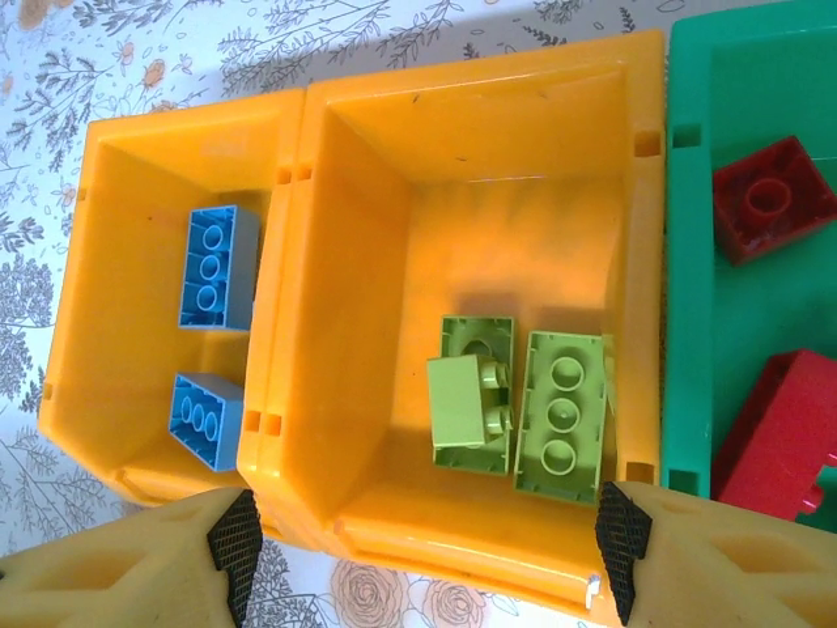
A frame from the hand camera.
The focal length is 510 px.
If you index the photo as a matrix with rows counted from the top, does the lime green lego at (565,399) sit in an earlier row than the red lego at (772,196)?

No.

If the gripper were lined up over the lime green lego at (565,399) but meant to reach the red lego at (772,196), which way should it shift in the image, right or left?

Right.

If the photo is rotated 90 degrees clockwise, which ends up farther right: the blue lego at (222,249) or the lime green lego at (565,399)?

The blue lego.

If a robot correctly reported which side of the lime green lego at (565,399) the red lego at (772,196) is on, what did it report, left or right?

Right.

